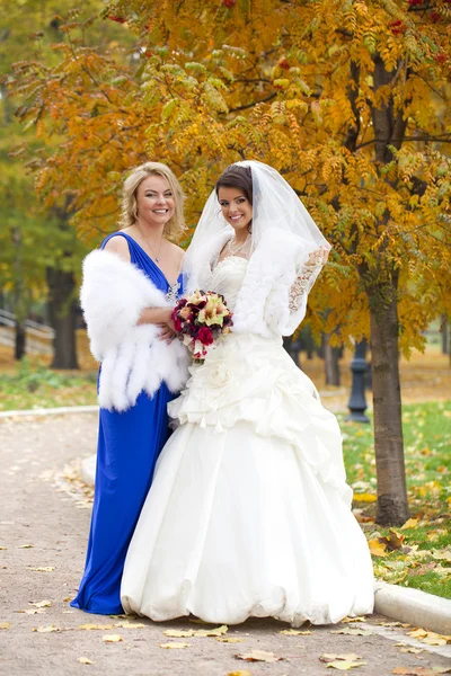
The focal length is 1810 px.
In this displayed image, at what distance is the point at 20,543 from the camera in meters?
14.2

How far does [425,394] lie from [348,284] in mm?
29625

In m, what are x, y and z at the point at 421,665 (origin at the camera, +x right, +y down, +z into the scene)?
(0.90, 1.51, 8.31)

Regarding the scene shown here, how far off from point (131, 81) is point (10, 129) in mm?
29913

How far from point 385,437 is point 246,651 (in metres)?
6.03

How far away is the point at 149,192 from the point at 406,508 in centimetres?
482

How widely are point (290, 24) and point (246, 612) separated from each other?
6120 mm

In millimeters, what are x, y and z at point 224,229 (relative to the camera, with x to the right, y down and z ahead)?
(-3, -673, 11163)

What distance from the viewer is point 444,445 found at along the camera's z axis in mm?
22908

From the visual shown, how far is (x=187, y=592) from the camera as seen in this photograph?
947cm

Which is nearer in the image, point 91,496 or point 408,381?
point 91,496

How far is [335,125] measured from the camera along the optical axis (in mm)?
13302

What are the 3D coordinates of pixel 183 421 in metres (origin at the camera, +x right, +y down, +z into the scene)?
(-0.24, 0.47, 10.15)

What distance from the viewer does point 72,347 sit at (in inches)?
2075

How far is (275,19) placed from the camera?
45.7 feet

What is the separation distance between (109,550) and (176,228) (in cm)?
215

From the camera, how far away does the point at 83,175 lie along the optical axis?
1498 centimetres

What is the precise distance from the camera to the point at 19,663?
323 inches

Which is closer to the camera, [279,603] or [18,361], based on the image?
[279,603]

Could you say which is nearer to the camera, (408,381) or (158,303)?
(158,303)

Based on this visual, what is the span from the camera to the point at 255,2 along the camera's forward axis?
1351 centimetres

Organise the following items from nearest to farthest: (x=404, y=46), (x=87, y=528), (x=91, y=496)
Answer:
(x=404, y=46), (x=87, y=528), (x=91, y=496)

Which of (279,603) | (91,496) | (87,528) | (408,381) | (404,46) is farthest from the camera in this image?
(408,381)
